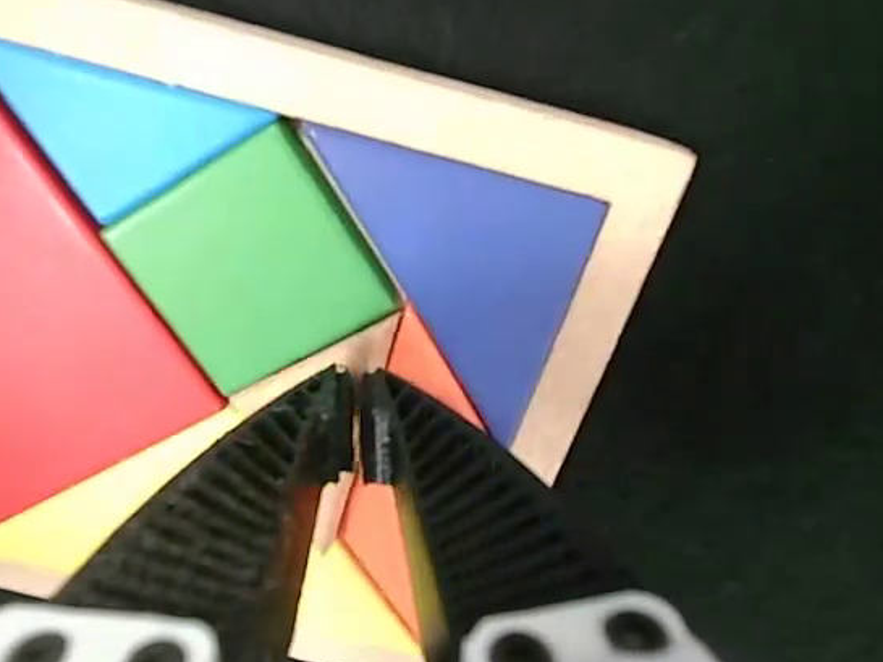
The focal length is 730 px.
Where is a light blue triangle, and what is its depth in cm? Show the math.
Pixel: (105, 112)
Opposite edges: (84, 204), (121, 71)
Size in pixels = √((121 - 84)² + (204 - 71)²) = 138 px
Physical size ≈ 2.3 cm
Depth = focal length · physical size / size in pixels = 730 · 2.3 / 138 = 12.2 cm
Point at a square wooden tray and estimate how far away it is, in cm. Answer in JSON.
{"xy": [380, 88], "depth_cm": 11.4}
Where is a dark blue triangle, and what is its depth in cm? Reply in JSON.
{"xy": [460, 241], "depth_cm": 12.3}
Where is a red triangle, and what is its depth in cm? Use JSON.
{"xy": [41, 308], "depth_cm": 13.0}
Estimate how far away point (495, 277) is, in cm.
12.5
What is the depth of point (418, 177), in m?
0.12
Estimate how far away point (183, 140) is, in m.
0.12
